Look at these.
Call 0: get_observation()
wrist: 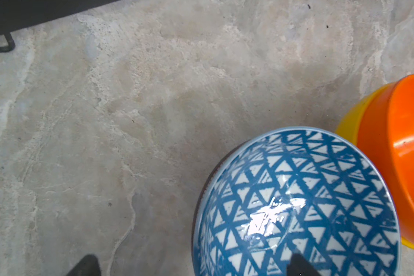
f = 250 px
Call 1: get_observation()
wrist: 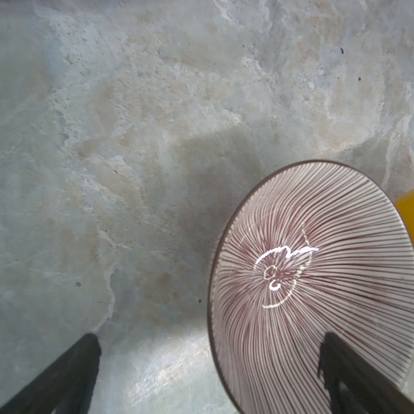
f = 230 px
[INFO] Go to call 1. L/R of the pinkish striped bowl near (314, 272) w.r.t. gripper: right
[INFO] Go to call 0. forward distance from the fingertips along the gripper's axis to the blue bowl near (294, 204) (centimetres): 7
